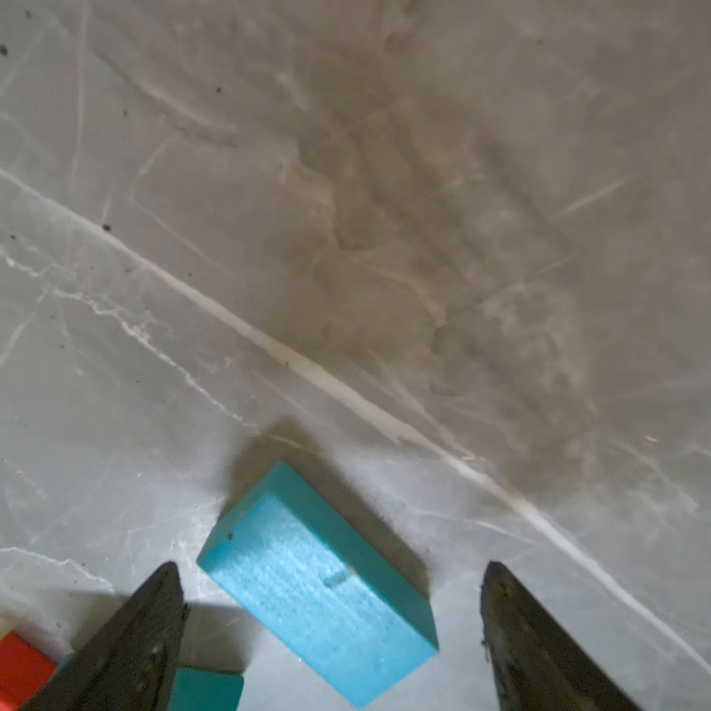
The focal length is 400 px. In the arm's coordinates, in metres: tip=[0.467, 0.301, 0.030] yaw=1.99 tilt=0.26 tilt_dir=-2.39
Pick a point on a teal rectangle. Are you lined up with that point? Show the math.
Teal rectangle: pixel (314, 585)
Spot straight below the gripper: (318, 568)
Error right in the image: about -0.001 m
Error up in the image: about -0.005 m
Image right, in the arm's axes = (cos(yaw), sin(yaw)) = (cos(1.99), sin(1.99)) = (-0.407, 0.913)
Image up, in the arm's axes = (-sin(yaw), cos(yaw)) = (-0.913, -0.407)
Move = error right * image right + error up * image up = -0.001 * (-0.407, 0.913) + (-0.005) * (-0.913, -0.407) = (0.005, 0.001) m
New position = tip + move = (0.467, 0.301) + (0.005, 0.001) = (0.472, 0.302) m
Length of the move = sqrt(0.005^2 + 0.001^2) = 0.005 m
Lined up (within 0.02 m)? 0.005 < 0.02, so yes
